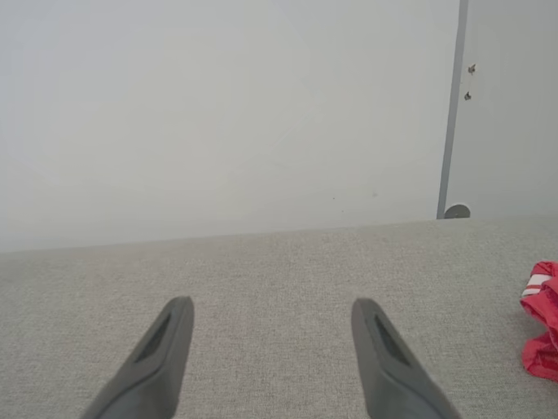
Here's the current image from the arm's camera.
The range from the camera to point column 151, row 310 is 33.6 cm.
Comparing point column 4, row 78 with point column 52, row 377, the object at greater depth is point column 4, row 78.
Relative to point column 180, row 314, point column 303, row 309 is further back by 22.4 cm.
Comparing how far point column 258, row 288 and point column 161, row 9 are from the camera, the nearer is point column 258, row 288.
